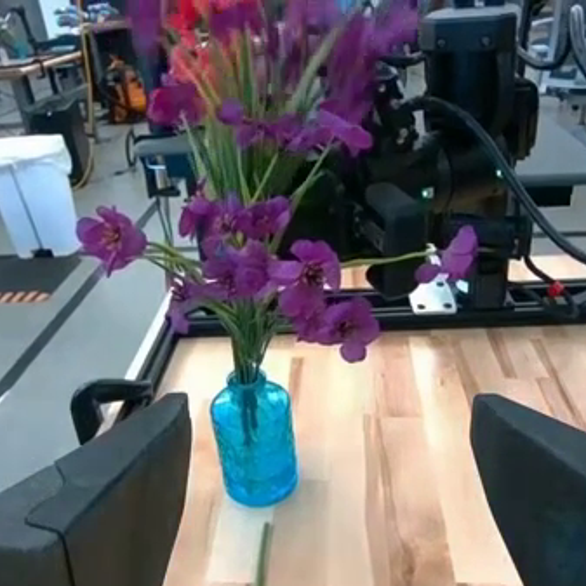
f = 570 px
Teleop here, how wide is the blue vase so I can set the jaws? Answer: 5.8 cm
